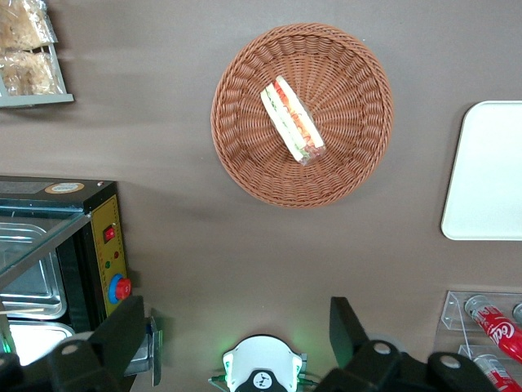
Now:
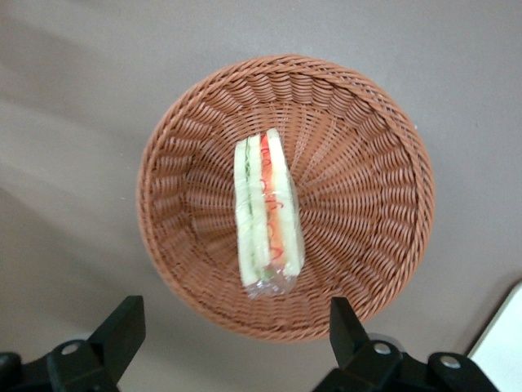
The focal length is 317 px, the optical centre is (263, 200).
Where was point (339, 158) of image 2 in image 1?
[324, 78]
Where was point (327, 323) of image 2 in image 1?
[353, 180]
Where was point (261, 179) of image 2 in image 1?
[283, 105]
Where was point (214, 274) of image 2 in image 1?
[275, 181]
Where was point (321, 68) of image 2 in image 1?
[294, 28]
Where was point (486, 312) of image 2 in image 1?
[453, 140]
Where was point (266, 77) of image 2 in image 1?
[264, 47]
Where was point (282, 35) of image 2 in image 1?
[262, 17]
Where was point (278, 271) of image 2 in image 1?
[312, 146]
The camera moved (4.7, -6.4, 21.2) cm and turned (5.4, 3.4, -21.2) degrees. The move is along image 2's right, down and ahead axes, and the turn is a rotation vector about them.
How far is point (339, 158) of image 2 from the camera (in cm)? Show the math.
In image 1: (324, 78)
Lens distortion: small
Without the rotation = (324, 78) rotated by (-5.4, -3.4, 21.2) degrees = (337, 137)
Shift in y = 137 − 158 = -21 px
Pixels from centre = 137 − 200 = -63 px
Depth = (focal length × move down − pixels from centre × move ahead) / shift = (317 × (-6.4) − (-63) × 21.2) / (-21) = (-2028.8 − (-1335.6)) / (-21) = -693.2 / (-21) = 33.0 cm
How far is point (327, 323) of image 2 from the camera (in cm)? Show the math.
In image 1: (353, 180)
Lens distortion: small
Without the rotation = (353, 180) rotated by (-5.4, -3.4, 21.2) degrees = (329, 239)
Shift in y = 239 − 323 = -84 px
Pixels from centre = 239 − 200 = 39 px
Depth = (focal length × move down − pixels from centre × move ahead) / shift = (317 × (-6.4) − 39 × 21.2) / (-84) = (-2028.8 − 826.8) / (-84) = -2855.6 / (-84) = 34.0 cm
